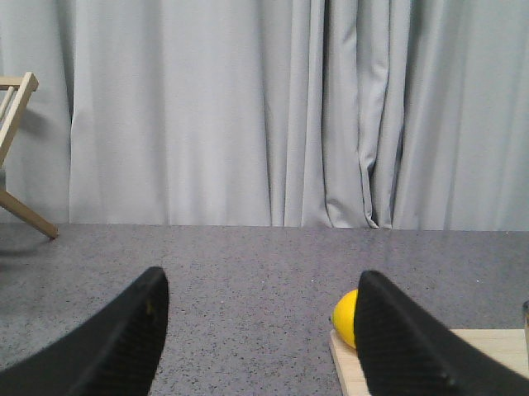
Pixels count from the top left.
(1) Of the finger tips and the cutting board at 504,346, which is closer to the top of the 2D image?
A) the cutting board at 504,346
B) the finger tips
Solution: B)
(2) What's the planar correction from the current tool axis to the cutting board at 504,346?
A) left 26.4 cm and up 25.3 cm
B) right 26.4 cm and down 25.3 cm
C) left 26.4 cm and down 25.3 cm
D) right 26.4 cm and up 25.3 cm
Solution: B)
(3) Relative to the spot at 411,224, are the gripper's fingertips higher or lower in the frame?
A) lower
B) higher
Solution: A)
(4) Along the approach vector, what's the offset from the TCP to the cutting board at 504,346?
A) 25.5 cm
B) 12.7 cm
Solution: A)
